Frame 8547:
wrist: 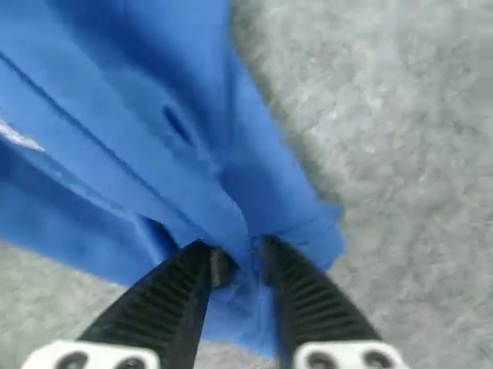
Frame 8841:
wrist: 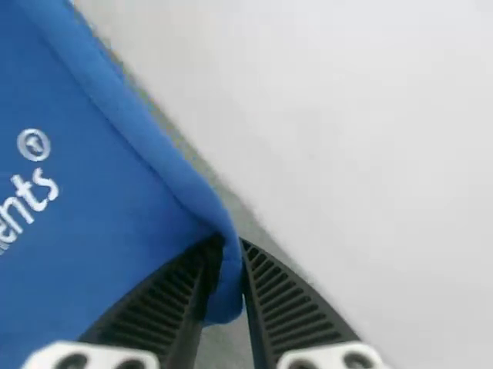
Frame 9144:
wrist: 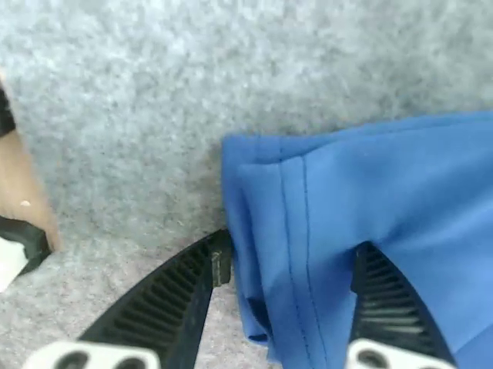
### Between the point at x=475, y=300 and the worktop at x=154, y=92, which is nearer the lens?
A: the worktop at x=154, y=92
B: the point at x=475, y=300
A

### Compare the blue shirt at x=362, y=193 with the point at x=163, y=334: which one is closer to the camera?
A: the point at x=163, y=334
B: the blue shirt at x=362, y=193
A

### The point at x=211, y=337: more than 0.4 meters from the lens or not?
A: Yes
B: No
B

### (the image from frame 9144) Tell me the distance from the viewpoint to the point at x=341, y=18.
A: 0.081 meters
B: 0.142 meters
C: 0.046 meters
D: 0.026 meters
A

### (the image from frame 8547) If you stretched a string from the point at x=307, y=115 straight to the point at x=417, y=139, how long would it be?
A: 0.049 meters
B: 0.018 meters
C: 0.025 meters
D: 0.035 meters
A

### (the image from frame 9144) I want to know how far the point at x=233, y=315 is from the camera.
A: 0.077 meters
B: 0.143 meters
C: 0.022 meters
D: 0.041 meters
B

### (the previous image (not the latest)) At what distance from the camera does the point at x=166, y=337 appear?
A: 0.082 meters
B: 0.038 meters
A

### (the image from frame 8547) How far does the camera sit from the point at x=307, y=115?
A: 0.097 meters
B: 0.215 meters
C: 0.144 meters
C

